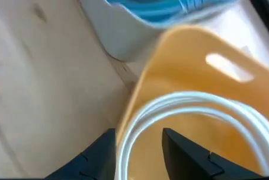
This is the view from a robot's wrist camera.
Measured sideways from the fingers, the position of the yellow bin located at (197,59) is 5.4 cm right.
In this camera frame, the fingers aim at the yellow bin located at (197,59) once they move up.
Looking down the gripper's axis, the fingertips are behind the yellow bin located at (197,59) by 7.9 cm.
